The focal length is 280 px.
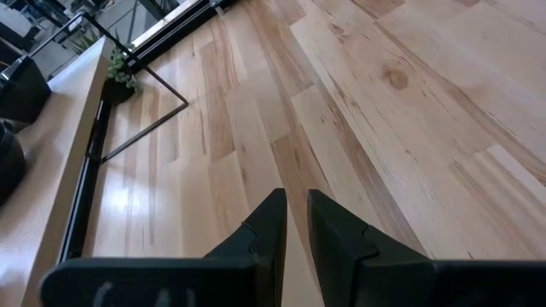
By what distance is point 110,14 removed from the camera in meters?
3.699

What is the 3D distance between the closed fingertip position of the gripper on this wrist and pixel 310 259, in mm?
147

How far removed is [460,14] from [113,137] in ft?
1.894

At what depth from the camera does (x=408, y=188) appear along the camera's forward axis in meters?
0.229

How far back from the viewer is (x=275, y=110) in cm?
35.3

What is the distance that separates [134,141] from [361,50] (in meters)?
0.399

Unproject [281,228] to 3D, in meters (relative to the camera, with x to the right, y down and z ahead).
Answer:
(0.002, 0.020, 0.077)

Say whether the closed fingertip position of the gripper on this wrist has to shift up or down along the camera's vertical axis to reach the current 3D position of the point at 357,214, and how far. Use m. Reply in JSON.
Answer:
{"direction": "down", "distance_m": 0.031}

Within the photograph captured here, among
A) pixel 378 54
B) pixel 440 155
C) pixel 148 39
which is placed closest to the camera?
pixel 440 155

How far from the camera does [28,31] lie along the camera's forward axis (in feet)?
12.448

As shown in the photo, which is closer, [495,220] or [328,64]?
[495,220]

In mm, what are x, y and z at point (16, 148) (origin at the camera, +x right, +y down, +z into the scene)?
(-226, -6, 239)

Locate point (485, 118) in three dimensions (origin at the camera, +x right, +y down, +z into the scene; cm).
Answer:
(17.5, -3.1, 22.7)

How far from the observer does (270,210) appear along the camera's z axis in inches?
3.32

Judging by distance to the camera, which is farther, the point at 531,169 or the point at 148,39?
the point at 148,39

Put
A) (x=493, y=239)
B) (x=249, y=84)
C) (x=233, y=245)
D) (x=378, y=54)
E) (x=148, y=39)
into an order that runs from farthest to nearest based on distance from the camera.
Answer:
1. (x=148, y=39)
2. (x=249, y=84)
3. (x=378, y=54)
4. (x=493, y=239)
5. (x=233, y=245)

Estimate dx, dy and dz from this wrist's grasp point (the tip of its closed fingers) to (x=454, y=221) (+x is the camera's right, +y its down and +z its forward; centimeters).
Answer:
(12.2, 2.9, 9.2)

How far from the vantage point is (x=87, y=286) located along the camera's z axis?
3.5 centimetres

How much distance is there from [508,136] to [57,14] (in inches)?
217.41

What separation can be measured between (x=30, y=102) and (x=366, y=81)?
0.377m

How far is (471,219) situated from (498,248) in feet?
0.076

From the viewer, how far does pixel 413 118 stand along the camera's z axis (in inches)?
10.14

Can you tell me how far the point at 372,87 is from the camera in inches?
11.76

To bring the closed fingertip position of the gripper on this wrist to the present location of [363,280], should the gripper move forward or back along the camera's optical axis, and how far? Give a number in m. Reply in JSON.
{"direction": "back", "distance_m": 0.052}

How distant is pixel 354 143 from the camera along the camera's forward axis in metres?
0.274

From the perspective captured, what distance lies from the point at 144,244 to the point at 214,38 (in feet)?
1.301

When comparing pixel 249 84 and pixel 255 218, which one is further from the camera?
pixel 249 84
